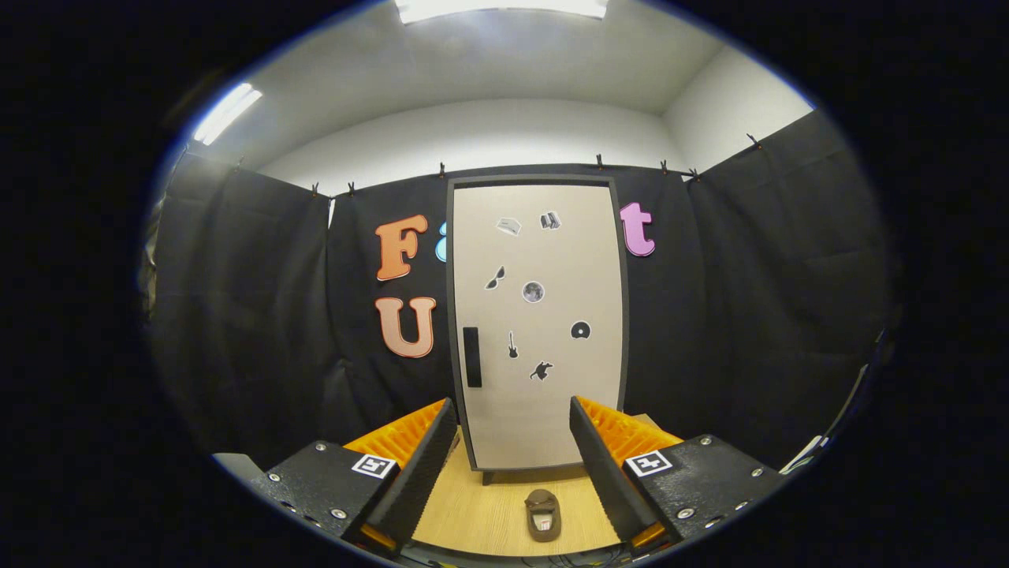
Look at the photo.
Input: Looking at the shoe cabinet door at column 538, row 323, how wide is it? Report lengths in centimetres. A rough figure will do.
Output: around 37cm
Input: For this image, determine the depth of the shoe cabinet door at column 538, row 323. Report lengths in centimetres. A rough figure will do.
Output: around 50cm
